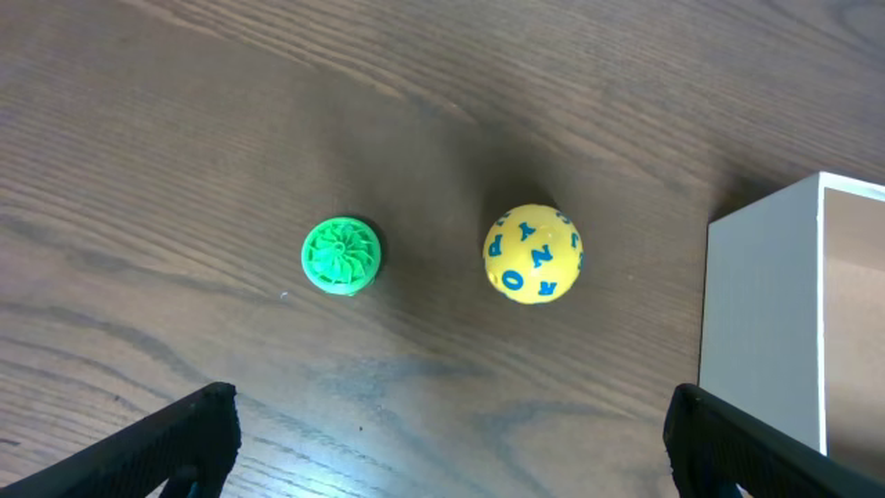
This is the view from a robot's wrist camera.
**Question:** If a divider were set up midway between the green rosette toy and the yellow ball, which compartment would the green rosette toy end up in, from the camera's view: right or left?
**Answer:** left

**Question:** In the camera image, the yellow ball is present on which side of the green rosette toy: right or left?
**Answer:** right

